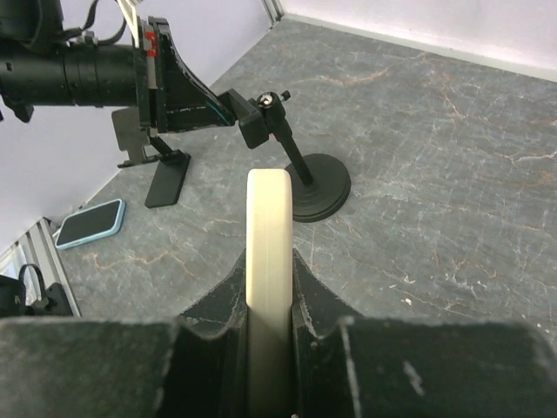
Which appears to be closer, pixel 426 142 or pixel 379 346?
pixel 379 346

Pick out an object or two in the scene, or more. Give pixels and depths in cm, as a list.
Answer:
- flat black easel stand [161, 170]: 65.6 cm
- blue-cased phone [87, 224]: 65.7 cm

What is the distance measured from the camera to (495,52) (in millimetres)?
498

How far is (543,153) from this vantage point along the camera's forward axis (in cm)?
39.9

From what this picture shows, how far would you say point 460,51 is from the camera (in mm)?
527

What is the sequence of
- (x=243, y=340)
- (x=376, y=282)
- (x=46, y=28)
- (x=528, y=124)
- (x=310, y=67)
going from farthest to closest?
(x=310, y=67) → (x=528, y=124) → (x=376, y=282) → (x=46, y=28) → (x=243, y=340)

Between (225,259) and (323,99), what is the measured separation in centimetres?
32.1

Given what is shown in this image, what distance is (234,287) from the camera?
0.099 metres

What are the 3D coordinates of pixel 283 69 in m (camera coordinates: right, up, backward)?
(0.013, 0.283, -0.683)

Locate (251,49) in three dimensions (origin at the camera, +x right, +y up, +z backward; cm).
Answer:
(-5.7, 36.4, -76.8)

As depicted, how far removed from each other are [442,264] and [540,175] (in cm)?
15.5

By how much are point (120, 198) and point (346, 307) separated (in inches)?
25.92

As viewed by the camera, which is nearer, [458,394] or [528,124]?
[458,394]

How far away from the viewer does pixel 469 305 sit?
34.9 cm

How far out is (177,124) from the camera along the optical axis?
0.357m

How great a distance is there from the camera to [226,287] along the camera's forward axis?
9.9 cm

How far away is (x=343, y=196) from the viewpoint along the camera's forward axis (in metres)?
0.463

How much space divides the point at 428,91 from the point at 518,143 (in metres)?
0.153
